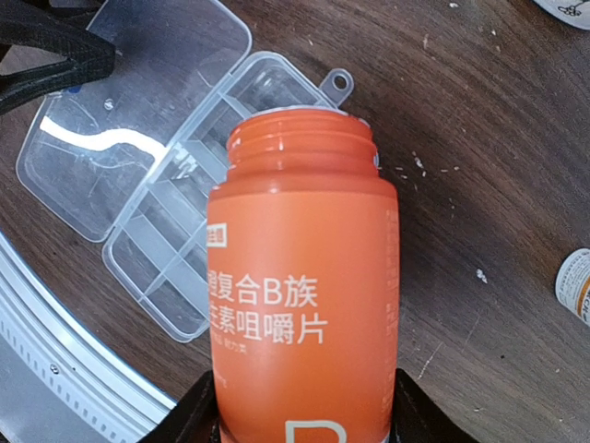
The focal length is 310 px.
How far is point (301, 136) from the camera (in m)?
0.068
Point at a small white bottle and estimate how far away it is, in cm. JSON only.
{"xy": [568, 285], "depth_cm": 11.0}
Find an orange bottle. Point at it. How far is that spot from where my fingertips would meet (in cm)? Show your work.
Where the fingertips would meet: pixel (304, 387), depth ≈ 9.2 cm
Orange bottle: pixel (304, 225), depth ≈ 6.1 cm
Forward = object depth − fingertip depth = 6.1 − 9.2 = -3.1 cm
Right of the fingertips ≈ -0.1 cm
Down from the fingertips ≈ -5.3 cm
Total distance = √(forward² + right² + down²) = √((-3.1)² + (-0.1)² + (-5.3)²) = 6.1 cm
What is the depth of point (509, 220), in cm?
12.1
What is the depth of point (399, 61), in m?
0.114
